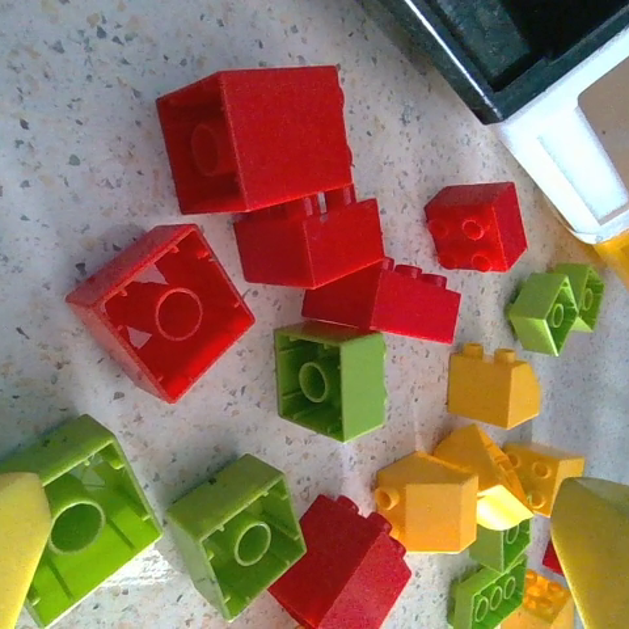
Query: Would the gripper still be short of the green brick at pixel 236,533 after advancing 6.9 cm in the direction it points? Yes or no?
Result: no
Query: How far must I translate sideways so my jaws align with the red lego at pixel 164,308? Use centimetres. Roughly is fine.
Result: 3 cm to the left
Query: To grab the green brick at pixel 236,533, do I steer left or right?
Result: left
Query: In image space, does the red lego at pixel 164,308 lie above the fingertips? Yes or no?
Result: yes
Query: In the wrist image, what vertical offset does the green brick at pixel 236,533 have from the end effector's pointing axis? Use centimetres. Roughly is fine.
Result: 5 cm down
